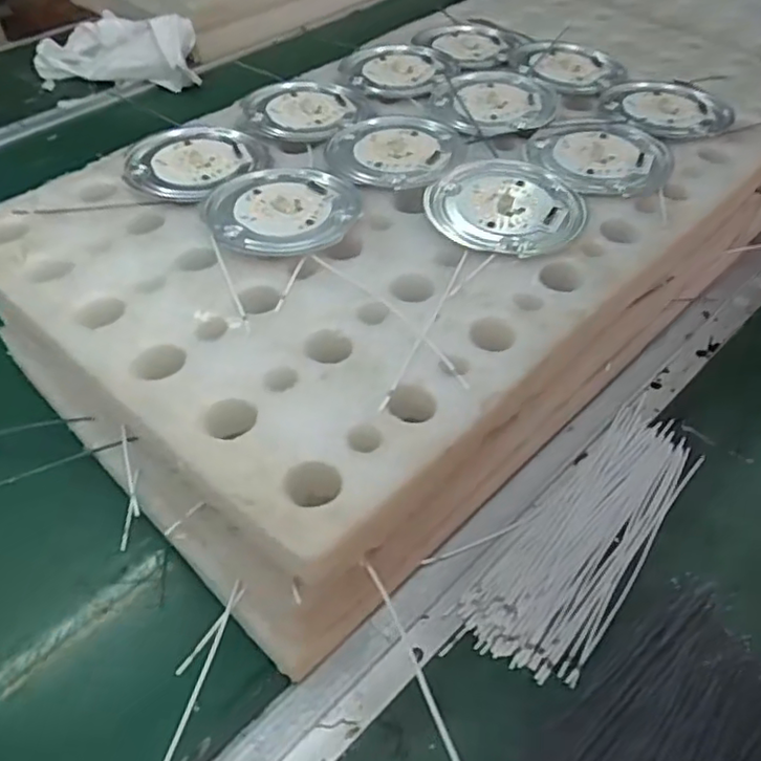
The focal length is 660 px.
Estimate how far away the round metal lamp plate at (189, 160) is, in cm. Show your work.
Opposite edges: (124, 163), (271, 163)
Actual size ~ 11.1 cm
Apparent size = 271 - 124 = 147 px
Depth = focal length * actual size / apparent size = 660 * 11.1 / 147 = 49.8 cm
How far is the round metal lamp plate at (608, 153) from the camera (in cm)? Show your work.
Opposite edges: (526, 153), (673, 161)
Actual size ~ 11.0 cm
Apparent size = sqrt((673 - 526)**2 + (161 - 153)**2) = 147 px
Depth = focal length * actual size / apparent size = 660 * 11.0 / 147 = 49.4 cm
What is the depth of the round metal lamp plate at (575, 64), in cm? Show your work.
Opposite edges: (513, 53), (624, 80)
Actual size ~ 10.4 cm
Apparent size = sqrt((624 - 513)**2 + (80 - 53)**2) = 114 px
Depth = focal length * actual size / apparent size = 660 * 10.4 / 114 = 60.2 cm
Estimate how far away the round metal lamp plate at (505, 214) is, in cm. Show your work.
Opposite edges: (423, 194), (587, 220)
Actual size ~ 11.2 cm
Apparent size = sqrt((587 - 423)**2 + (220 - 194)**2) = 166 px
Depth = focal length * actual size / apparent size = 660 * 11.2 / 166 = 44.5 cm
